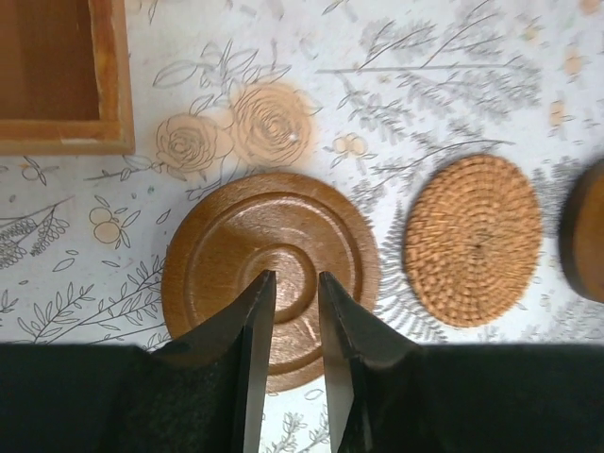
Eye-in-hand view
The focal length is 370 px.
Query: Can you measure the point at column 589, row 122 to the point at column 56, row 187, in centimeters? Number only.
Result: 32.4
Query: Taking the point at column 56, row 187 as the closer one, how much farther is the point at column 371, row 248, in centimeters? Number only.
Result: 4.2
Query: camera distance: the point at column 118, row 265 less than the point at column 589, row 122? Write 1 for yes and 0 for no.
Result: 1
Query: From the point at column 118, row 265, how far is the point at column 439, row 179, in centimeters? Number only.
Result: 17.3
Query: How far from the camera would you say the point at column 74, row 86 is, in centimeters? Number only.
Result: 14.7
